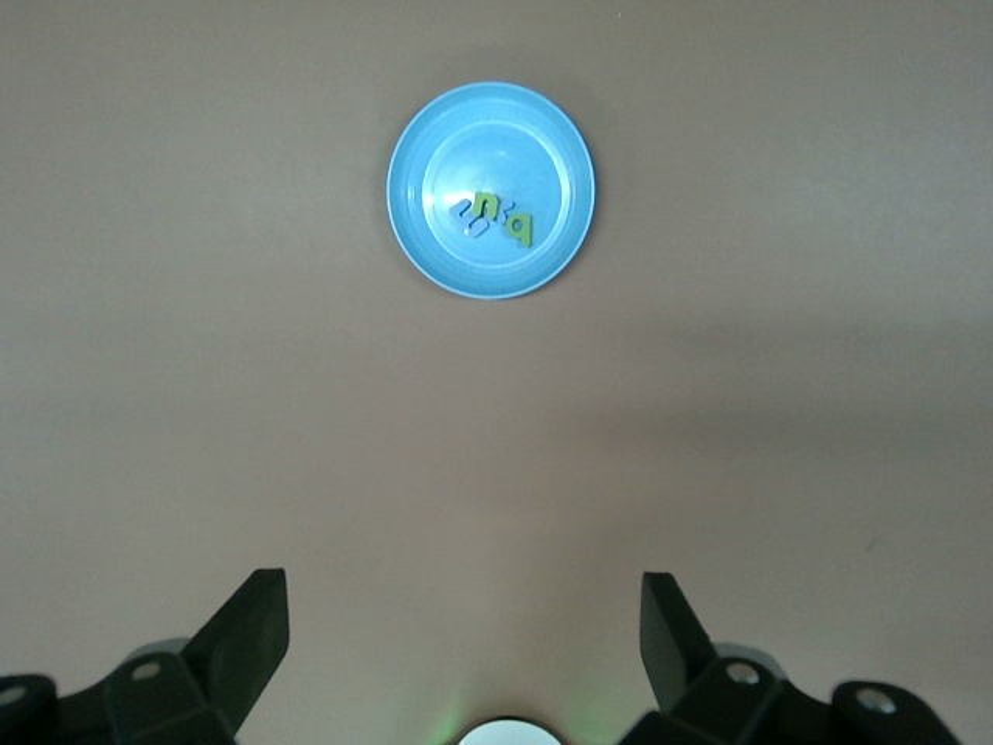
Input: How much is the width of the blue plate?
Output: 20 centimeters
